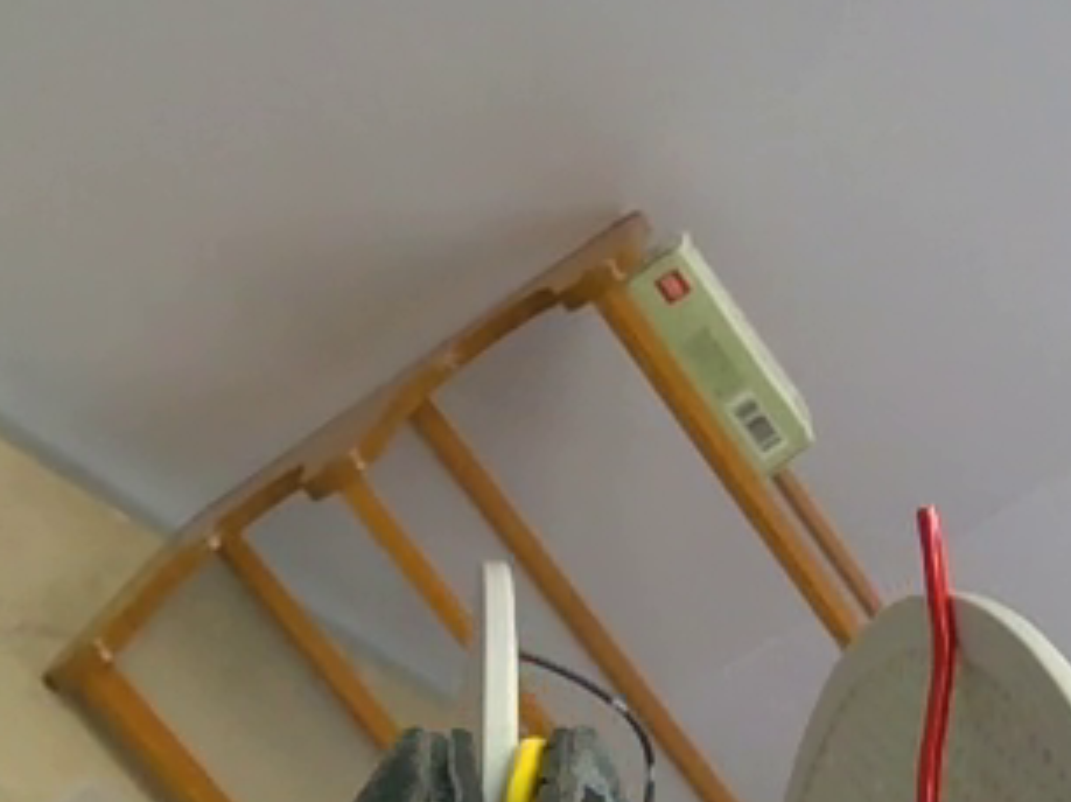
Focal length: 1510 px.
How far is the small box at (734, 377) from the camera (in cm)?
69.5
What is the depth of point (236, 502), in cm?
73.9
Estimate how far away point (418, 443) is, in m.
0.782
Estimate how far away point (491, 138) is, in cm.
70.3
